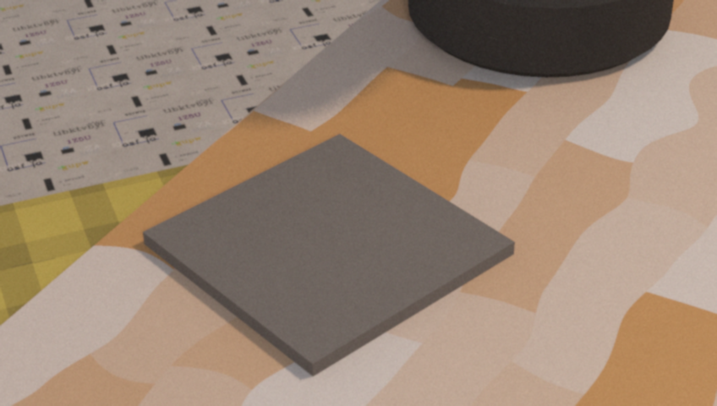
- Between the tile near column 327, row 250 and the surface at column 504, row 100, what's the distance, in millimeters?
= 112
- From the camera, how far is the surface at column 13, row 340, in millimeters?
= 420
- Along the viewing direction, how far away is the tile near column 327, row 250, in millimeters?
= 444
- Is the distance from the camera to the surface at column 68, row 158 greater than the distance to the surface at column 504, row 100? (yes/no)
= yes
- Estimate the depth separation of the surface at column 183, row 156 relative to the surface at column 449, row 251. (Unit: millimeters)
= 1519
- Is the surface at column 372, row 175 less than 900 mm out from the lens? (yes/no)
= yes
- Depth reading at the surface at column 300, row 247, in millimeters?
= 446
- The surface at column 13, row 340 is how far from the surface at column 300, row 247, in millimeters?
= 90
